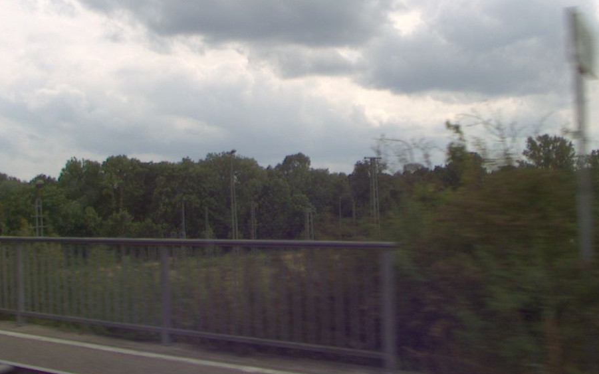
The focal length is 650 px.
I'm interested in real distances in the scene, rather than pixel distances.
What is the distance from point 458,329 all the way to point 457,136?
245 inches

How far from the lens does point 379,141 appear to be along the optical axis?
36.9 feet

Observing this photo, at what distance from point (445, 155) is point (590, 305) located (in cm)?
619

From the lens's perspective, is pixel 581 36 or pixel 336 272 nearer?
pixel 581 36

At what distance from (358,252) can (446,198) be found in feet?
17.3

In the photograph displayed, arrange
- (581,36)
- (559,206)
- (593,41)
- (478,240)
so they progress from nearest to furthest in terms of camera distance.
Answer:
(581,36) < (593,41) < (559,206) < (478,240)

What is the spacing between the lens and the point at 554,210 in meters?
5.27

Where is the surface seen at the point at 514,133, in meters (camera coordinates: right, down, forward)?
(3.42, -0.80, 10.43)

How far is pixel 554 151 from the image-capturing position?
35.2 ft

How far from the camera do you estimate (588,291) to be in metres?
4.86

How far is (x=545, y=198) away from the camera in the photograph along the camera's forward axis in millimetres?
5230

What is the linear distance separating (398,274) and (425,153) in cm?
486

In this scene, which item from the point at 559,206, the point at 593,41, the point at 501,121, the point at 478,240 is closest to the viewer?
the point at 593,41

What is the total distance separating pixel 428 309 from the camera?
17.1ft

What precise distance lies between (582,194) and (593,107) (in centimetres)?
80

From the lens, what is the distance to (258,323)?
19.5ft

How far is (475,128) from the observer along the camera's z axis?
10499 millimetres

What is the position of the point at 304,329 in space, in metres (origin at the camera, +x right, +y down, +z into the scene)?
(0.04, 1.26, 5.92)

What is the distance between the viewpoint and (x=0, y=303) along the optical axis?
25.7ft

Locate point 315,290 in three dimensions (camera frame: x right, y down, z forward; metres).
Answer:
(0.16, 1.00, 6.52)

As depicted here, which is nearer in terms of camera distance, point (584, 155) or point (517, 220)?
point (584, 155)

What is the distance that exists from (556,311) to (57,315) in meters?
6.42

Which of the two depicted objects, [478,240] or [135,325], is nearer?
[478,240]
